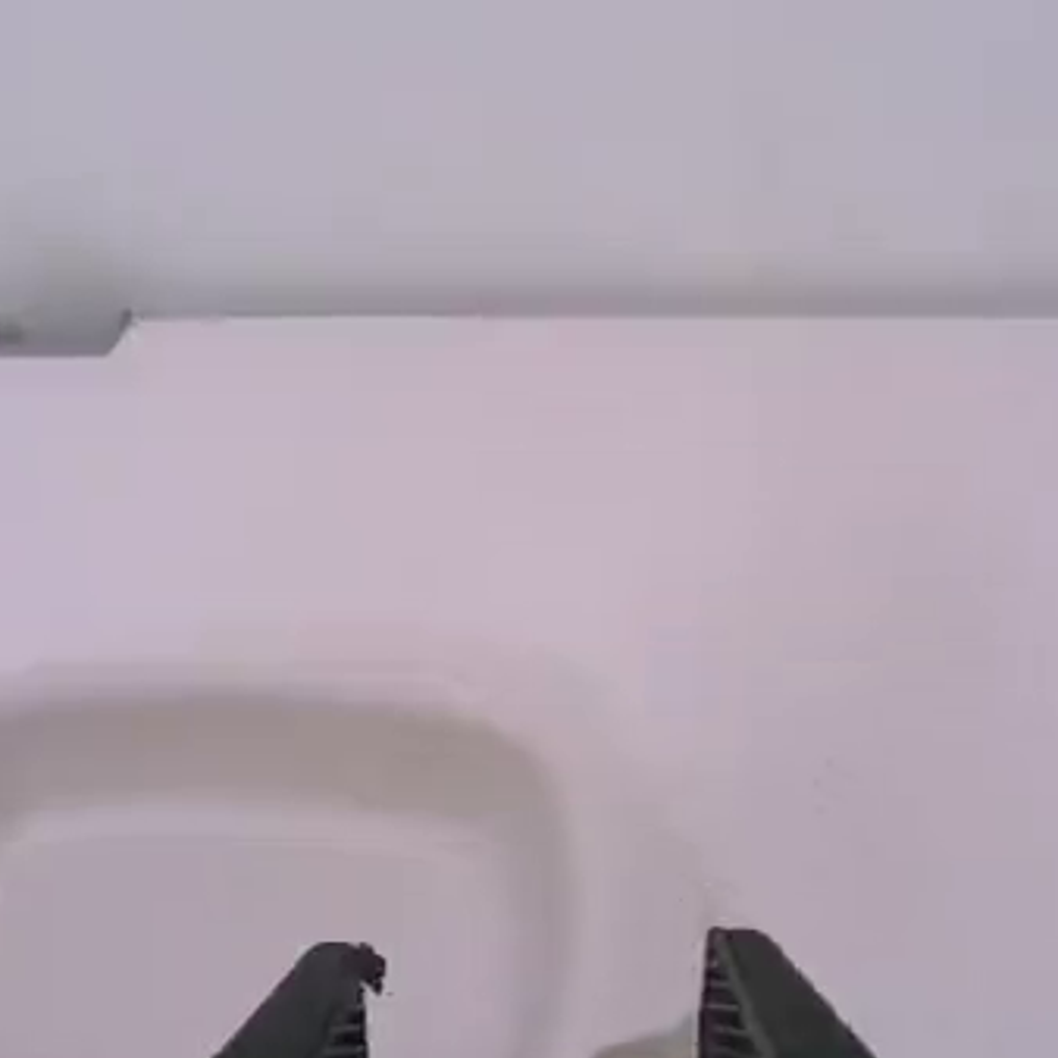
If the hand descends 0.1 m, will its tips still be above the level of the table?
Yes
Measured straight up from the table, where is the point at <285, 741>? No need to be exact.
Measured up from the table, the point at <285, 741> is at 0.02 m.
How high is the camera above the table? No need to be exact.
The lens's height over the table is 0.28 m.
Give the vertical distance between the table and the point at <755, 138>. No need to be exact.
Measured up from the table, the point at <755, 138> is at 0.07 m.
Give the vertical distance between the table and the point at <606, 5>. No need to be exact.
Measured up from the table, the point at <606, 5> is at 0.13 m.
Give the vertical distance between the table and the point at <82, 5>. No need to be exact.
Relative to the table, the height of the point at <82, 5> is 0.13 m.
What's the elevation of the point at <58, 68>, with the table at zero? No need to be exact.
Relative to the table, the height of the point at <58, 68> is 0.11 m.
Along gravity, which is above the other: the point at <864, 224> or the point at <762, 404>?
The one that's higher is the point at <864, 224>.
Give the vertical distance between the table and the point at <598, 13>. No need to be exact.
The point at <598, 13> is 0.13 m above the table.
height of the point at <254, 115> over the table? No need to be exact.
The point at <254, 115> is 0.09 m above the table.
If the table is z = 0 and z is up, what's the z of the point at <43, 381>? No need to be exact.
Relative to the table, the height of the point at <43, 381> is 0.00 m.
